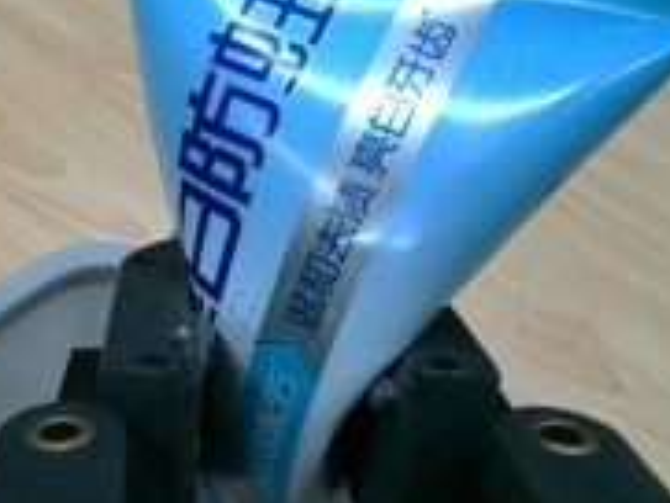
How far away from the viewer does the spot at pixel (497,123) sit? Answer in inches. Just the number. 3.0
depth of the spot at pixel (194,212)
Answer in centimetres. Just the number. 8.4
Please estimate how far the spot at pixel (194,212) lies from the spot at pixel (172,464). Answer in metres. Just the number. 0.026
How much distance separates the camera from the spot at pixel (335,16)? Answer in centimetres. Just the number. 7.8
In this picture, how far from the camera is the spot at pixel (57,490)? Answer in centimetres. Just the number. 6.2
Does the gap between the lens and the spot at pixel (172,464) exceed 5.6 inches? No
